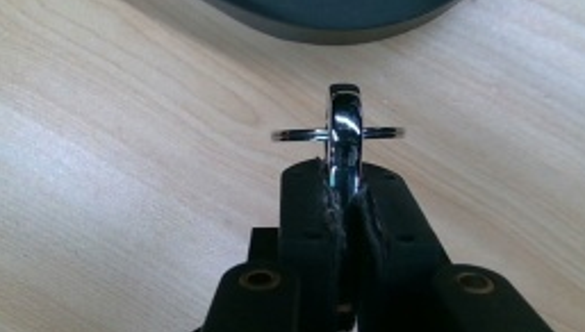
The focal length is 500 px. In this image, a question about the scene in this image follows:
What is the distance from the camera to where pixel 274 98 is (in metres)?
0.19

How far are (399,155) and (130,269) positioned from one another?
0.12 metres

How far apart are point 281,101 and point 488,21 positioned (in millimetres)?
83

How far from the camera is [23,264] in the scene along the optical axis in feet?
0.66

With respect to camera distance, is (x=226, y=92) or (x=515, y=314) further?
(x=226, y=92)

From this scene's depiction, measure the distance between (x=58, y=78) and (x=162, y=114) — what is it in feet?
0.14

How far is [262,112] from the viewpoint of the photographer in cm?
19.3

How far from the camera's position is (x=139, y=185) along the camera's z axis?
0.20 m

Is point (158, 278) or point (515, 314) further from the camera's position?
point (158, 278)

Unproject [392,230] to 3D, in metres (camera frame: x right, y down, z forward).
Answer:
(0.016, 0.010, 0.079)

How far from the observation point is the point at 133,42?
0.634 ft

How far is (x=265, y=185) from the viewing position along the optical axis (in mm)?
194

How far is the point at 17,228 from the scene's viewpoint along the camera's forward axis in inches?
7.87

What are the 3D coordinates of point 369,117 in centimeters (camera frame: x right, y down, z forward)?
(3.0, -1.9, 19.1)

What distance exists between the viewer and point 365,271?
0.08 m

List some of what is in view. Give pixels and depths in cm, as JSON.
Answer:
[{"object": "small shiny metal clip", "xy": [344, 137], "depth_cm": 8.1}]

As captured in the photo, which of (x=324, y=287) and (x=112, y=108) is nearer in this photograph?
(x=324, y=287)

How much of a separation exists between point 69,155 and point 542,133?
0.605ft
